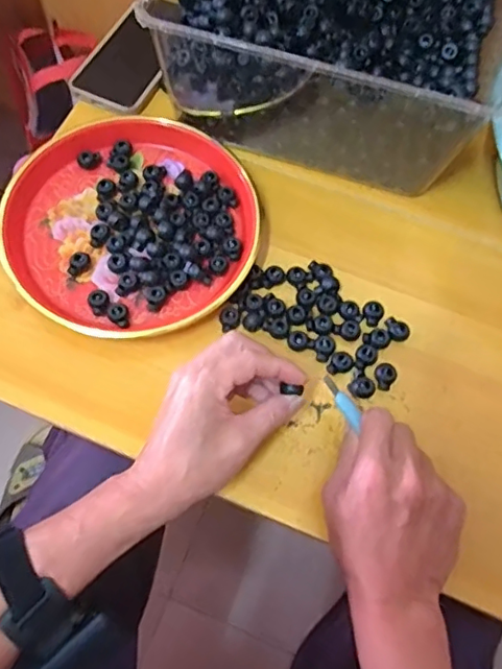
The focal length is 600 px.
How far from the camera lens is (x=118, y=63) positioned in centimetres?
58.1

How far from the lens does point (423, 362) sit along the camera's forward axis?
1.636 feet

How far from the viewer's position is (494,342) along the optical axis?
1.662 ft

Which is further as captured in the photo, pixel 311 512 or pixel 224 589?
pixel 224 589

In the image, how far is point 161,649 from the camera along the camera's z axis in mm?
815

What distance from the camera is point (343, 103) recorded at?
460 millimetres

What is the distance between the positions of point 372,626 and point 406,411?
16.2 cm

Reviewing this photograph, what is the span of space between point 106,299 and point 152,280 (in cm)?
4.1

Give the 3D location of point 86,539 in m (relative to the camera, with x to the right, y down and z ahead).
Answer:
(-0.102, 0.125, 0.377)

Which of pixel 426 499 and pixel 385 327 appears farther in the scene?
pixel 385 327

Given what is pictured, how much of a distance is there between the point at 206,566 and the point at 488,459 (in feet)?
1.589

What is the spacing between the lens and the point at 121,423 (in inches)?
18.77

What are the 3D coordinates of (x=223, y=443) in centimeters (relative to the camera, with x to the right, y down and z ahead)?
(-1.8, 7.1, 40.2)

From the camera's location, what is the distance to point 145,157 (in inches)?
21.52

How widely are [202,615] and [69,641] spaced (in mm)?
481

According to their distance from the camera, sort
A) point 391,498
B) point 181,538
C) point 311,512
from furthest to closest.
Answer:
point 181,538, point 311,512, point 391,498

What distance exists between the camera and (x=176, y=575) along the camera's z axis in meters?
0.832

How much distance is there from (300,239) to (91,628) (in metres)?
0.339

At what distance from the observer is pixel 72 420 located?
1.560 ft

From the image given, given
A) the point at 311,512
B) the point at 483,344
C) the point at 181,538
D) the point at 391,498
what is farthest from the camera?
the point at 181,538

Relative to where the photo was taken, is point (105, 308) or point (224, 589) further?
point (224, 589)

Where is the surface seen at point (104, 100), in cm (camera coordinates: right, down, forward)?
(-14.5, -23.1, 56.8)

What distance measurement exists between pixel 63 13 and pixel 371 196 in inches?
22.77
